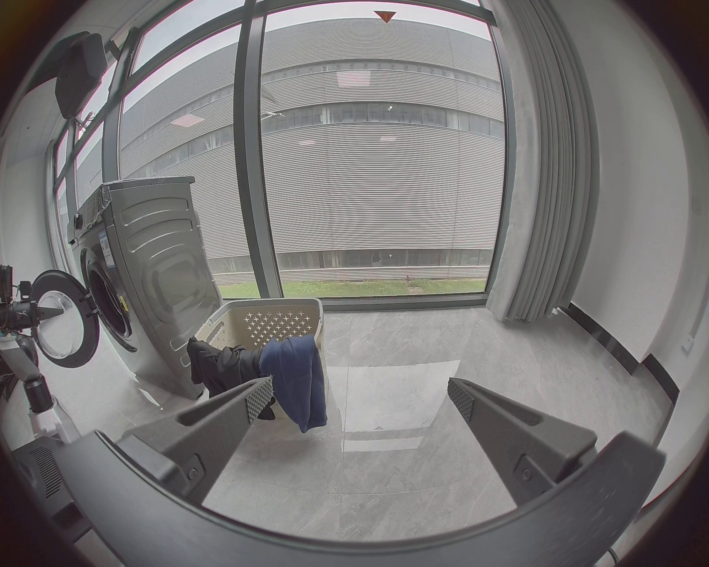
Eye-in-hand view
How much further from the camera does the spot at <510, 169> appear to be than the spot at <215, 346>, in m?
approx. 0.309 m
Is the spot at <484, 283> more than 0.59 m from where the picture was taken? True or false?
true
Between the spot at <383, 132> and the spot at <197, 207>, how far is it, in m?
approx. 1.210 m
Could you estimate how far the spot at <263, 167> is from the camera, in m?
approx. 0.894 m
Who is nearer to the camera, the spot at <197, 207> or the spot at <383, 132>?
the spot at <383, 132>
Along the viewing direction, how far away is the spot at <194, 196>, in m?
approx. 0.935 m
